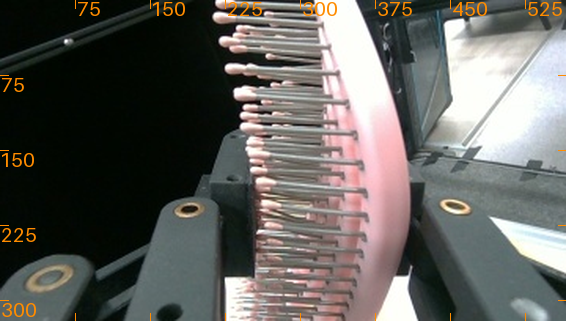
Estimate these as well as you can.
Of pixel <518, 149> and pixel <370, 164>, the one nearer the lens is pixel <370, 164>.
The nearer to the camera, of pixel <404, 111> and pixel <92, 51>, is pixel <92, 51>.
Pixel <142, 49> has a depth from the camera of 112.1 cm.
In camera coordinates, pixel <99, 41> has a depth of 103.7 cm.
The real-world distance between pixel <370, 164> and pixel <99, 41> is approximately 118.3 cm.
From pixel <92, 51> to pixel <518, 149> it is 176.5 cm.
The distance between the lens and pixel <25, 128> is 98.0 cm.
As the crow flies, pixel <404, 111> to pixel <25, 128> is 145.6 cm.
